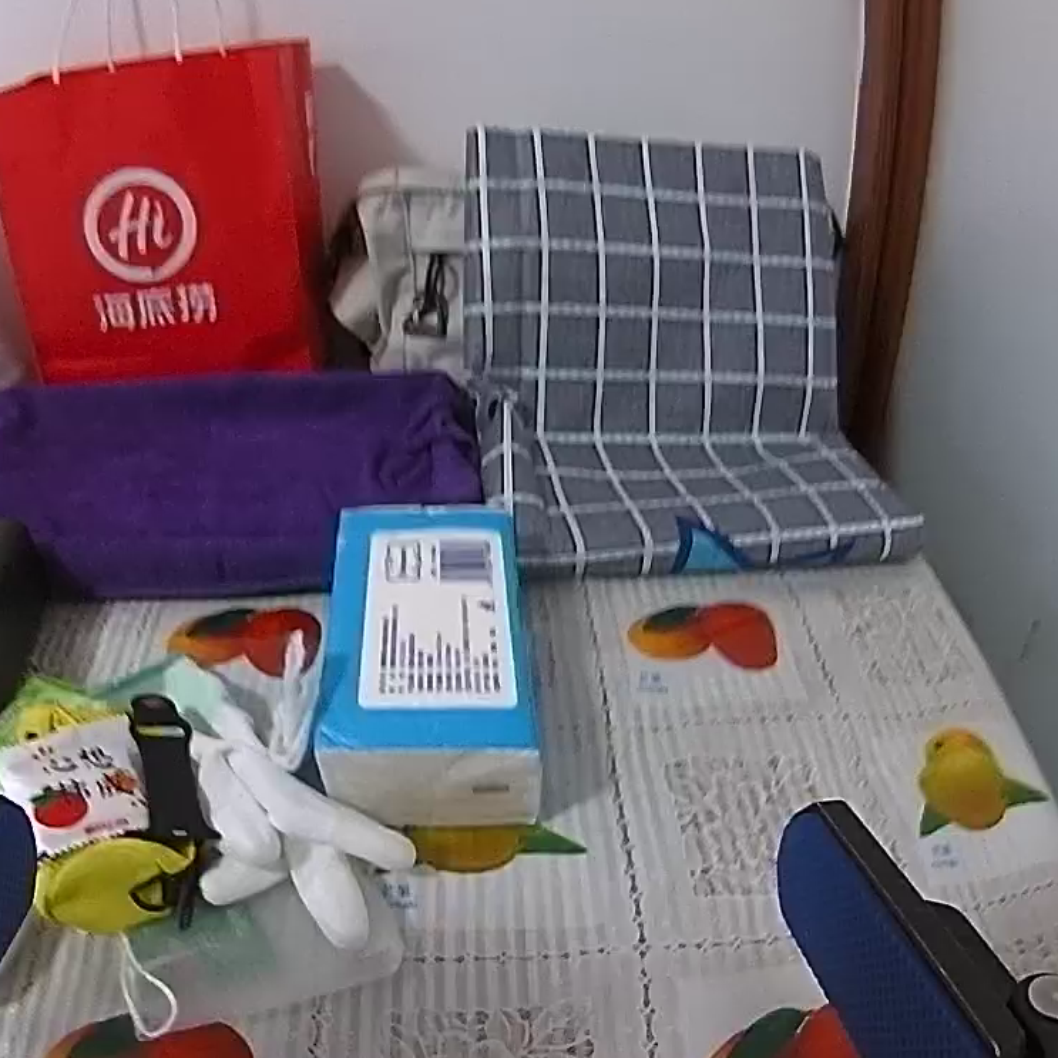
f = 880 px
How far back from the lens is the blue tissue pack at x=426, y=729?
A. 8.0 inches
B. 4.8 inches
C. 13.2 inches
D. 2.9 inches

C. 13.2 inches

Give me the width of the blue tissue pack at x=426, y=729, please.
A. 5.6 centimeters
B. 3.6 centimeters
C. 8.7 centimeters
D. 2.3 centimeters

C. 8.7 centimeters

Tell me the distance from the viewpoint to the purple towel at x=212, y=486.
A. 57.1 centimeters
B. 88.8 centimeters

A. 57.1 centimeters

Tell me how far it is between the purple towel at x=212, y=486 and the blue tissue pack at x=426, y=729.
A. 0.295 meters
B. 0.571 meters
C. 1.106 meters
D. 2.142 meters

A. 0.295 meters

